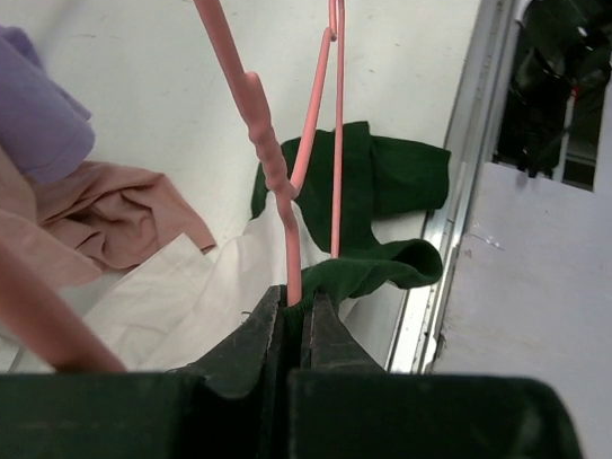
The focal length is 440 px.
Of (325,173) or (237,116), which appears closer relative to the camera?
(325,173)

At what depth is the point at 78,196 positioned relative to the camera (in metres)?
0.458

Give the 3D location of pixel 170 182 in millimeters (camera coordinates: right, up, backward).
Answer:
(-148, 52, -493)

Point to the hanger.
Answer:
(264, 144)

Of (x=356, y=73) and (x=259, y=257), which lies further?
(x=356, y=73)

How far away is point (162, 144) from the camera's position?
52.1 cm

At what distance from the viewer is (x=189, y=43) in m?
0.572

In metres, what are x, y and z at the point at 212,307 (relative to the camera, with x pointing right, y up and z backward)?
(-0.095, -0.079, -0.450)

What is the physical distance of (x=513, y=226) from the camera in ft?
1.527

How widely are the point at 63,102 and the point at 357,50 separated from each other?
34.6 centimetres

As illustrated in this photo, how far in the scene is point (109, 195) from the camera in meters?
0.477

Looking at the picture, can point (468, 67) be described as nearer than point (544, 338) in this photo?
No

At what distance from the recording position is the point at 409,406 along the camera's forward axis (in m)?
0.033

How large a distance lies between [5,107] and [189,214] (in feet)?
0.648

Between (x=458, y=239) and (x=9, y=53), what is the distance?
1.368ft

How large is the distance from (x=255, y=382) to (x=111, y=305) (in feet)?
1.417

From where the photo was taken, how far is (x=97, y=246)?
0.458 m

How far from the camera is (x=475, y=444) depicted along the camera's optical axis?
31mm
